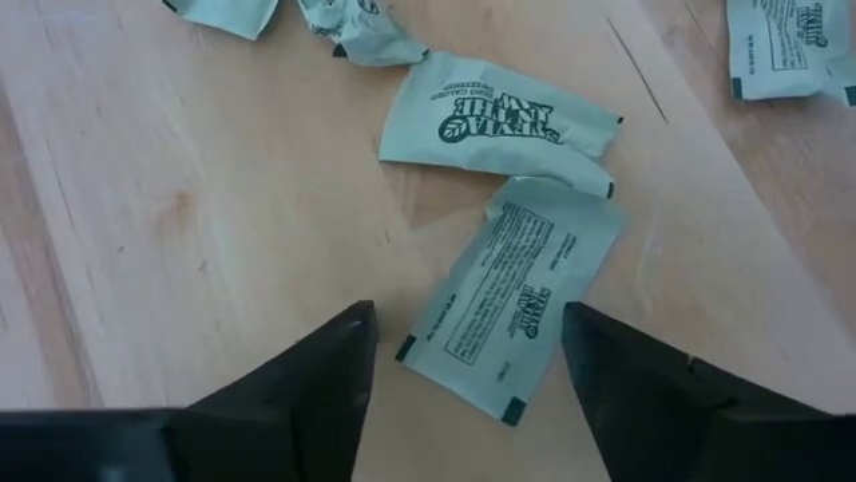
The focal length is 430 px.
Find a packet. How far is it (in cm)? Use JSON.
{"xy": [486, 335], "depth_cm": 10.6}
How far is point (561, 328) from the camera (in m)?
0.107
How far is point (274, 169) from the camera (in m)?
0.114
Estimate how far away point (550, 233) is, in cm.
10.9
